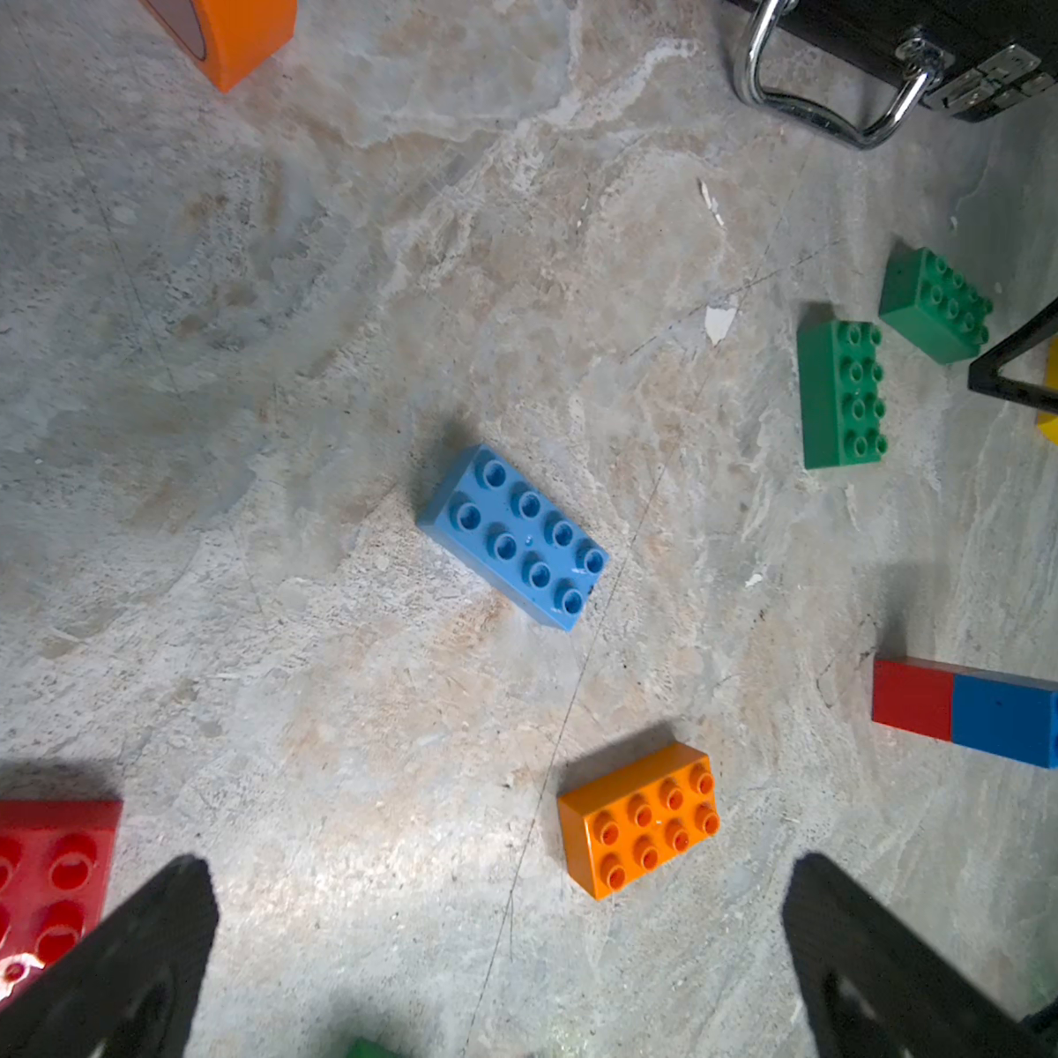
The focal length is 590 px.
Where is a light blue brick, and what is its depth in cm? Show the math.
Location: (488, 516)
Endpoints: (443, 479), (590, 594)
Size in the image = √((590 − 443)² + (594 − 479)²) = 187 px
True size ≈ 6.5 cm
Depth = focal length × true size ÷ size in the image = 590 × 6.5 ÷ 187 = 20.5 cm
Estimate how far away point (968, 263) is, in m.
0.360
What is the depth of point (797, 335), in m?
0.293
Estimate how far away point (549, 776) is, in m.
0.233
